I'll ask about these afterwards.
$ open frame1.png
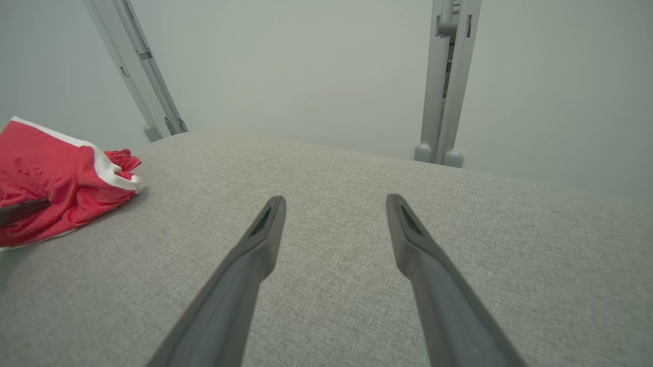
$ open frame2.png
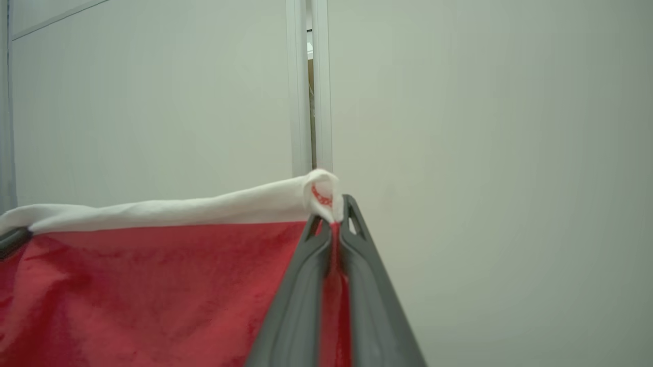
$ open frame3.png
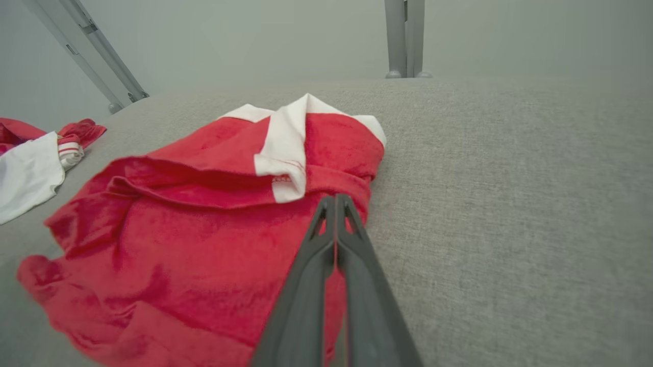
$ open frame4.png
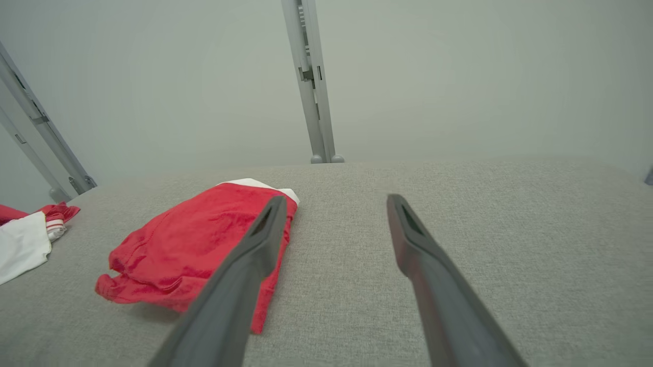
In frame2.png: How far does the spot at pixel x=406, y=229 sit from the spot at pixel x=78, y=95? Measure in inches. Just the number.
38.2
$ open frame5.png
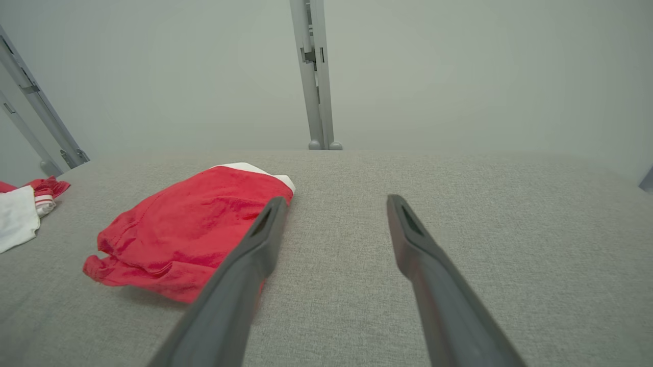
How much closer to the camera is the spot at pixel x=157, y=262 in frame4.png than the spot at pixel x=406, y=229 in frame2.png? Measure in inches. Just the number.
9.0
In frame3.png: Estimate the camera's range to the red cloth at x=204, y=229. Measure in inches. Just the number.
5.0
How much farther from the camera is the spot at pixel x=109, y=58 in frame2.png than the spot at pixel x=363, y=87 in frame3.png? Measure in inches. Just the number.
14.7
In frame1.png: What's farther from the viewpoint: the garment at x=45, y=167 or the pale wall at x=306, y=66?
pale wall
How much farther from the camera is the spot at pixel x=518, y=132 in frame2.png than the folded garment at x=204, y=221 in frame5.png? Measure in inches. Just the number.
6.5
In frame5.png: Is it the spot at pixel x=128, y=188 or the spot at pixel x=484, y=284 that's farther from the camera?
spot at pixel x=128, y=188
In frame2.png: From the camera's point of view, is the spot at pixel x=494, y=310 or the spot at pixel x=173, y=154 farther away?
spot at pixel x=173, y=154
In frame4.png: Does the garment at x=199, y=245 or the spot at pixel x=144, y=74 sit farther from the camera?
spot at pixel x=144, y=74
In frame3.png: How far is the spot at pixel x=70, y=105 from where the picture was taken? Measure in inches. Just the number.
31.9
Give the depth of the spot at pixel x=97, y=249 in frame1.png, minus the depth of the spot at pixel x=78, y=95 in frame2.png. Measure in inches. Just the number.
-18.1
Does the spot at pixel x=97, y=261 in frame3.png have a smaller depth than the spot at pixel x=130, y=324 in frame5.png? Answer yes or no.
yes
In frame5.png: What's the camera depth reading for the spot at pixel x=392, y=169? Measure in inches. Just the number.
15.4
